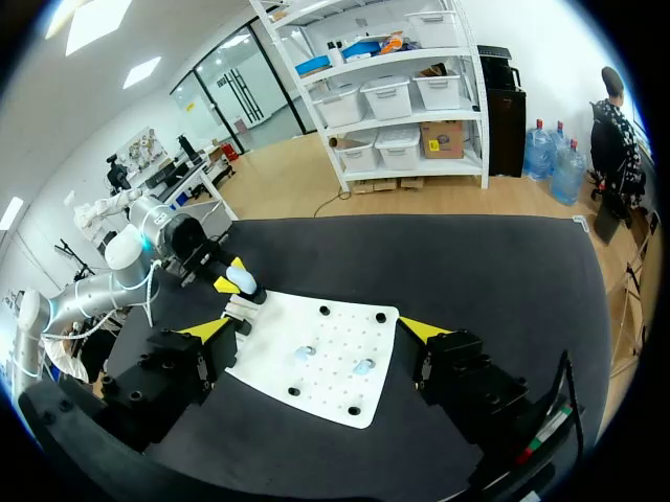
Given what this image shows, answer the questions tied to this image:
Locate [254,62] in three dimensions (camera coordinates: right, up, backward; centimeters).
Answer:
(-110.0, 298.8, -258.7)

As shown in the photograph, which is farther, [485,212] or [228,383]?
[485,212]

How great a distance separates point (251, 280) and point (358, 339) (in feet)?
0.598

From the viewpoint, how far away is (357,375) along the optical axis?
0.736 ft

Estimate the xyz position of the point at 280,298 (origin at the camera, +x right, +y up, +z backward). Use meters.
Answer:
(-0.068, -0.089, -0.349)

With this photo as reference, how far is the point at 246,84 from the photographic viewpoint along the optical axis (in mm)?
2960

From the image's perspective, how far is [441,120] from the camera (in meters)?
1.170

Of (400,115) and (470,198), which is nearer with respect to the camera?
(400,115)

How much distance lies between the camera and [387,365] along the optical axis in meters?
0.221

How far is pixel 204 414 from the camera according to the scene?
9.49 inches

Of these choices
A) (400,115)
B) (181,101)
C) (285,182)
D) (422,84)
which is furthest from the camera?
(181,101)

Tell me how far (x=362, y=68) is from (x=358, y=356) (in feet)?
6.175

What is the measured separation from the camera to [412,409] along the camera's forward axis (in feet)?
0.576

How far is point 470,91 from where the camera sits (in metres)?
1.070

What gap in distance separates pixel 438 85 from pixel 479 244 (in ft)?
4.006

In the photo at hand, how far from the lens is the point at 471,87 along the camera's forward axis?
104.9 cm

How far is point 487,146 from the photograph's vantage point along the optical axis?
105.2 centimetres

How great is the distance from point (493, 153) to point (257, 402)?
73.87 inches

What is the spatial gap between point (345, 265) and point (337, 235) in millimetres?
73

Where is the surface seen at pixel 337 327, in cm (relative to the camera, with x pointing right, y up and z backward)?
(2.0, -11.1, -27.8)

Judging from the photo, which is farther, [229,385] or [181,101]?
[181,101]

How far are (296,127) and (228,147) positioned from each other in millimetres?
1492

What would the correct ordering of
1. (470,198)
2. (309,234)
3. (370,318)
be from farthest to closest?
(470,198) > (309,234) > (370,318)
